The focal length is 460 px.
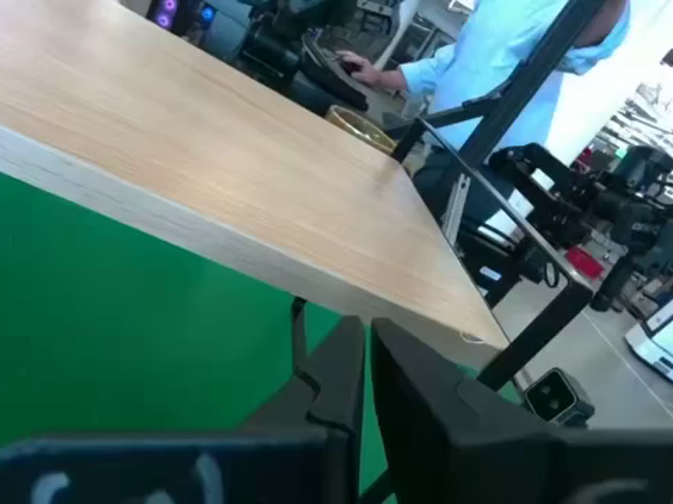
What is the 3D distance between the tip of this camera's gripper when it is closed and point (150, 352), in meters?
0.161

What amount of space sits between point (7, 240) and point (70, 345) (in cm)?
7.6

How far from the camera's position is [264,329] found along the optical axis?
287mm

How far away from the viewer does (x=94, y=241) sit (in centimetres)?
26.7

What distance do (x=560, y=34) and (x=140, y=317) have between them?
69.3 cm

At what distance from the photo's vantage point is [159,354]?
0.757 ft

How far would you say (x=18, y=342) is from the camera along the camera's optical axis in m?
0.196

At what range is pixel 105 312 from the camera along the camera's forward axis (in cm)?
23.3

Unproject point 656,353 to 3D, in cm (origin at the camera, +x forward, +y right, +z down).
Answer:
(283.1, 198.9, 63.2)

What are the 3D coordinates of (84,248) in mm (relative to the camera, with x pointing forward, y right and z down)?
(259, -146, -2)

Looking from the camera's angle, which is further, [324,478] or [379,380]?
[379,380]

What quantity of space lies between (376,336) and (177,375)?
6.47 inches

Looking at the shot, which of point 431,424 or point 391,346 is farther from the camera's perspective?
point 391,346

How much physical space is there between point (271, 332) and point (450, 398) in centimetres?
23.2

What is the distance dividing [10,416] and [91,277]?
0.089 m

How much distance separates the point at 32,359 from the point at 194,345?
77 mm

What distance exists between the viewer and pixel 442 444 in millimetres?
60

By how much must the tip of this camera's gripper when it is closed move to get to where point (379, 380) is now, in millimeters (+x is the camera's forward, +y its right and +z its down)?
(-18, 1, 6)

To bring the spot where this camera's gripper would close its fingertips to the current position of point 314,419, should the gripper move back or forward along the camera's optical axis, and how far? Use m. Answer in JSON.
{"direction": "back", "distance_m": 0.050}

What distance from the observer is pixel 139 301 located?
0.251 metres

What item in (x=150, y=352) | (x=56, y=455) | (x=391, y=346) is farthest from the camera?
(x=150, y=352)

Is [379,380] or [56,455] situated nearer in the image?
[56,455]

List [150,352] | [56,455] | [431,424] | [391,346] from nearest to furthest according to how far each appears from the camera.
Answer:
[56,455], [431,424], [391,346], [150,352]

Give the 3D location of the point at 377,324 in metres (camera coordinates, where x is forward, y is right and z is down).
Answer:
(0.099, 0.009, 0.016)

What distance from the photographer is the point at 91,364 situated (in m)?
0.206

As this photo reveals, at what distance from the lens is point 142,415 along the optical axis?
20.3cm
